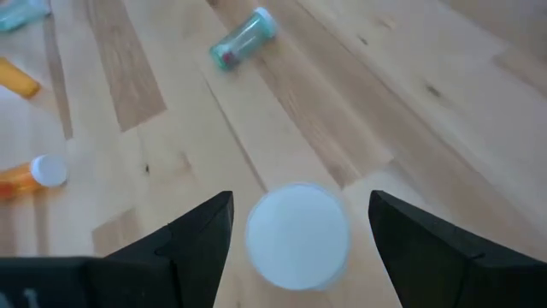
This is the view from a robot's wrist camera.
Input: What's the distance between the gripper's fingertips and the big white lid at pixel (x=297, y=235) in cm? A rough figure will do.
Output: 2 cm
